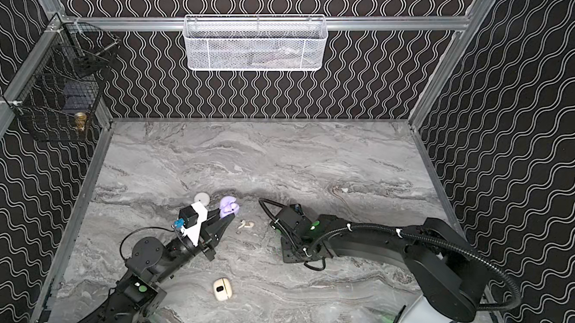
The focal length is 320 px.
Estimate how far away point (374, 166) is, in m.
1.10
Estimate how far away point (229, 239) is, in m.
0.93
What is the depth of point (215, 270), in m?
0.87
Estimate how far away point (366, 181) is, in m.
1.06
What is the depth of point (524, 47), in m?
0.77
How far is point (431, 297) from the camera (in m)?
0.48
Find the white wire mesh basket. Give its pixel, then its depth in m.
(244, 43), 1.039 m
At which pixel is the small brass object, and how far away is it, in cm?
(79, 117), 83.2 cm
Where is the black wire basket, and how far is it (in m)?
(62, 87), 0.946 m
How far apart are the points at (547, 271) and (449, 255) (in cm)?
40.0
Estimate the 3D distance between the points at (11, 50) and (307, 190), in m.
0.88
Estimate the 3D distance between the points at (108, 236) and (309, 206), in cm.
60.4
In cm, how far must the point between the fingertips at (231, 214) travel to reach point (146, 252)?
20.6
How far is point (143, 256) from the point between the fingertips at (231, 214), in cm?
21.3
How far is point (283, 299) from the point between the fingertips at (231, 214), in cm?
29.4
